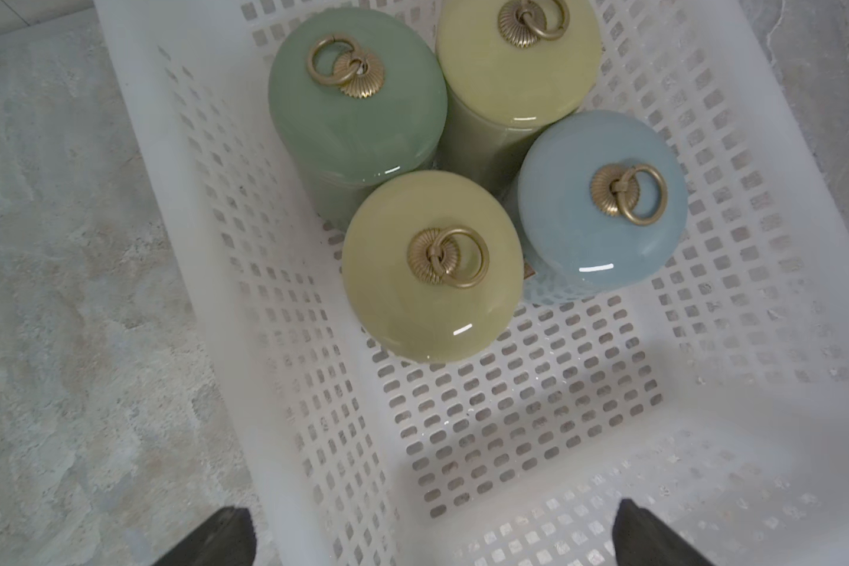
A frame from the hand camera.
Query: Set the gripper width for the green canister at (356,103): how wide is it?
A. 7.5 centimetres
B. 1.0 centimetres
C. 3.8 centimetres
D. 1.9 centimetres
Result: A. 7.5 centimetres
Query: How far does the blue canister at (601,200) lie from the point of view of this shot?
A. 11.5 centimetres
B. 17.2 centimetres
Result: B. 17.2 centimetres
